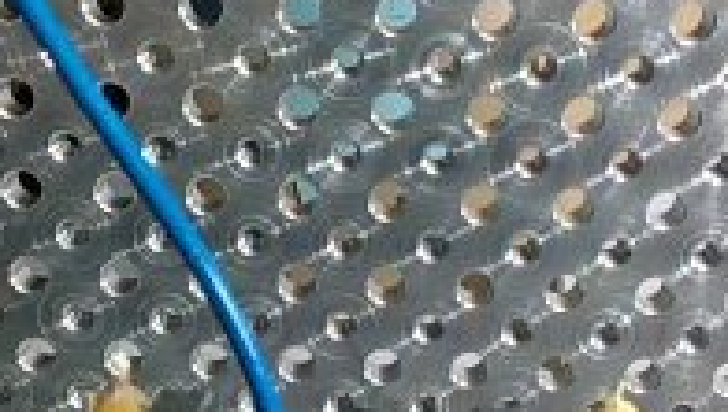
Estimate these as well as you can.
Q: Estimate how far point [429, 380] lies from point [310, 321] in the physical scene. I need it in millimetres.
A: about 31 millimetres
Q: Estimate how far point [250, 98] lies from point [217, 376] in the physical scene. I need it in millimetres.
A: about 67 millimetres
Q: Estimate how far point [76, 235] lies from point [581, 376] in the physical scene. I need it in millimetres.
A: about 120 millimetres
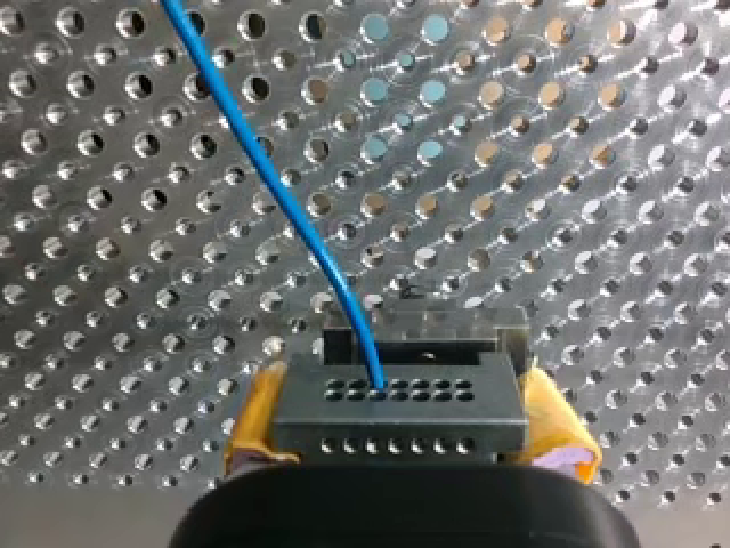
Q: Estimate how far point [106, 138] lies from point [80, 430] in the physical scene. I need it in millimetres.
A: about 131 millimetres
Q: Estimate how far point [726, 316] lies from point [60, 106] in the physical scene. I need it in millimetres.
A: about 258 millimetres
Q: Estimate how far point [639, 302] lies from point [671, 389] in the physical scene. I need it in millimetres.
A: about 44 millimetres
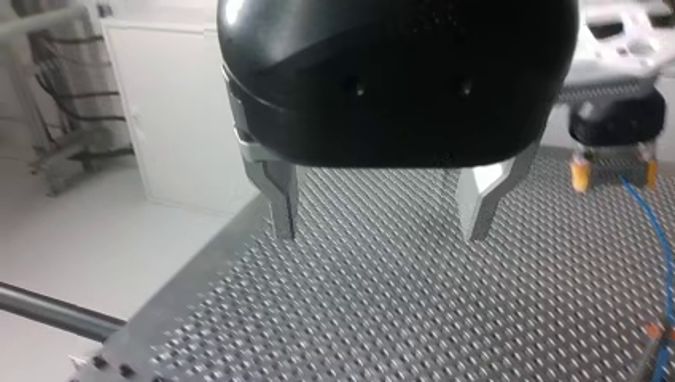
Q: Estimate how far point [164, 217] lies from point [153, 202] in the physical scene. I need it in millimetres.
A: about 136 millimetres
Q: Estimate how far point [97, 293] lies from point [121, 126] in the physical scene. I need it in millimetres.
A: about 941 millimetres
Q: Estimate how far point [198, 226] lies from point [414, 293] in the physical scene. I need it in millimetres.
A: about 1478 millimetres
